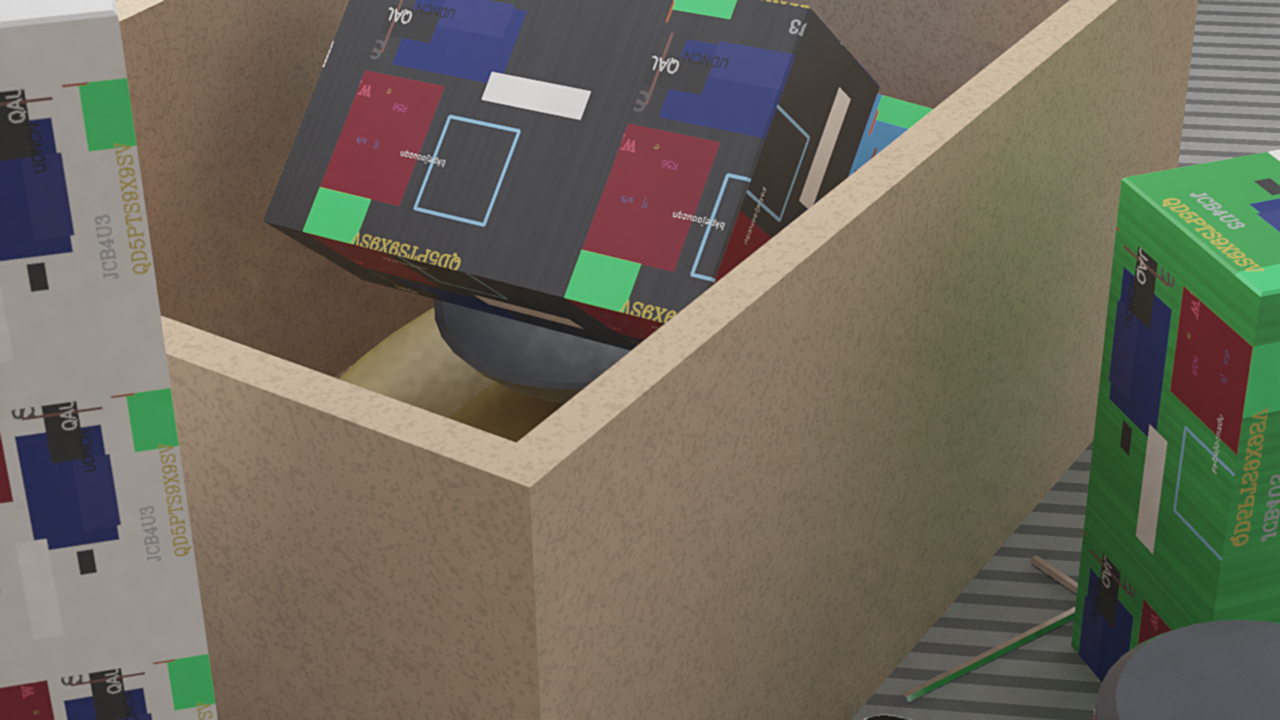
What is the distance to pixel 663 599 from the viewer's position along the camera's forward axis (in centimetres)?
53.7

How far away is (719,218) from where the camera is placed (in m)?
0.624

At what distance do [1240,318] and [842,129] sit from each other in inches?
5.71

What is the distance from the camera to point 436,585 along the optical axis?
50.1 centimetres

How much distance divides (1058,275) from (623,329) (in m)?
0.147

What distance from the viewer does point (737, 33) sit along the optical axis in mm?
640

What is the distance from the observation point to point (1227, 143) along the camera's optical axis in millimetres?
988

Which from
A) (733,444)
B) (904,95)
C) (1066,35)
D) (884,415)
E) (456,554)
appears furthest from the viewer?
(904,95)

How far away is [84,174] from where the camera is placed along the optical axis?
39.5 cm

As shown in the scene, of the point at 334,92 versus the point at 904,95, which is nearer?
the point at 334,92

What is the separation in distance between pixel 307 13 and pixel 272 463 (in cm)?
28.1

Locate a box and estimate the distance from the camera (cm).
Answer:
(568, 151), 65.3 cm

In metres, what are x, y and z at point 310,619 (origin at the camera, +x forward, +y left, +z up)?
(0.532, 0.077, -0.061)

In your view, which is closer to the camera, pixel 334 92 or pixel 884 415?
pixel 884 415

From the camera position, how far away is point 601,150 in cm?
64.8

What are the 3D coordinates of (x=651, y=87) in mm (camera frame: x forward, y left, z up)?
(647, -3, 77)

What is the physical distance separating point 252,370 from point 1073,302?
1.039ft

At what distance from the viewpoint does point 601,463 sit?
49.3 centimetres
